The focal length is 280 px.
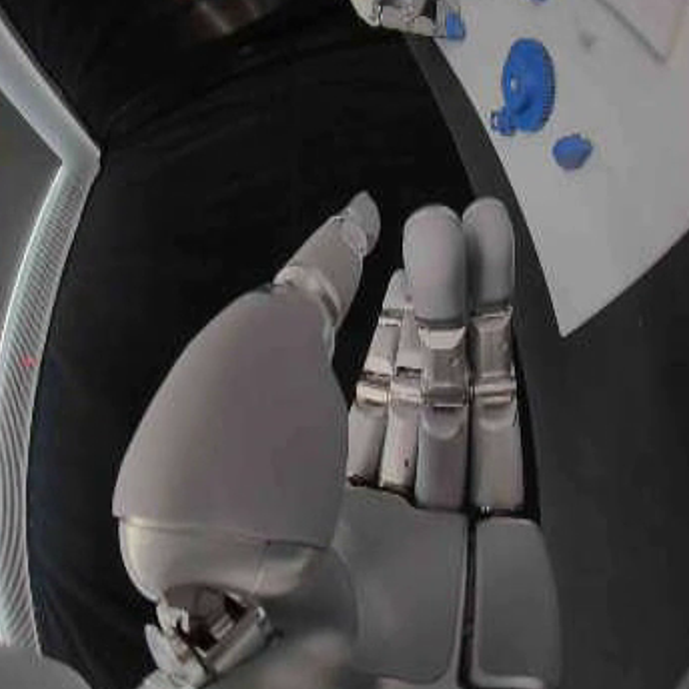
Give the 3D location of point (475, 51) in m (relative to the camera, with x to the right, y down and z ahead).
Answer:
(0.146, -0.247, 0.206)

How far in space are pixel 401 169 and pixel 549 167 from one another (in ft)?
2.533

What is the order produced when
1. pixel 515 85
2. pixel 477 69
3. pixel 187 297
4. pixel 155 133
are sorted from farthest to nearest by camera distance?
pixel 155 133, pixel 187 297, pixel 477 69, pixel 515 85

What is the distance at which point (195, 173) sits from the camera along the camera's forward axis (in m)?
0.954

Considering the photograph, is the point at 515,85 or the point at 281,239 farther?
the point at 281,239

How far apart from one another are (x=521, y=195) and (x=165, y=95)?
1709 millimetres

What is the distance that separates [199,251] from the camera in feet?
2.777

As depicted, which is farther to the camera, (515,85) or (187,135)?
(187,135)

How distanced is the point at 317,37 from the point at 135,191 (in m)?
1.107

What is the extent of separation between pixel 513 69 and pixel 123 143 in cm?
196.6

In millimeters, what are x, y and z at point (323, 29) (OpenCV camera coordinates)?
(-81, -1249, 991)

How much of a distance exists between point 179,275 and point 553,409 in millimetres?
1020

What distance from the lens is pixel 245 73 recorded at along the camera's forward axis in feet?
3.598

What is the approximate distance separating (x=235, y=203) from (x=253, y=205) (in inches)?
3.13

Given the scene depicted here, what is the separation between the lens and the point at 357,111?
93.3cm

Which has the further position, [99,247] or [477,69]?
[99,247]

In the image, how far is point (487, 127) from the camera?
23.5 centimetres

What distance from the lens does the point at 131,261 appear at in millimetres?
880

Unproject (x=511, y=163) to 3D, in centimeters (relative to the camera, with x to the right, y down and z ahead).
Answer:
(16.0, -13.4, 20.9)

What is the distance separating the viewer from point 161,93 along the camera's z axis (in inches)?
39.81

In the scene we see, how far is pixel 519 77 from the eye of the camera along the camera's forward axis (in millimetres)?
141

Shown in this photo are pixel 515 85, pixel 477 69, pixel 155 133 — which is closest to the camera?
pixel 515 85

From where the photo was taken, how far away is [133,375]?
757 mm
